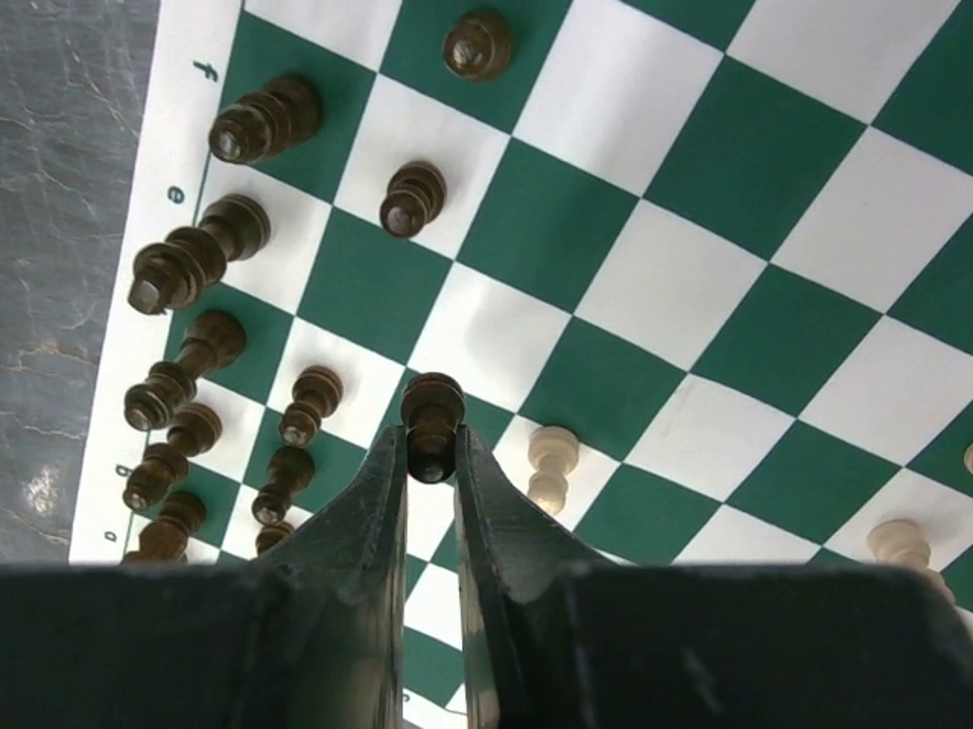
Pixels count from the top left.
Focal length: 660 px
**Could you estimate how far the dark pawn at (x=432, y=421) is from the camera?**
around 14.6 centimetres

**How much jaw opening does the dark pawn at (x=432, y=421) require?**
around 1.1 centimetres

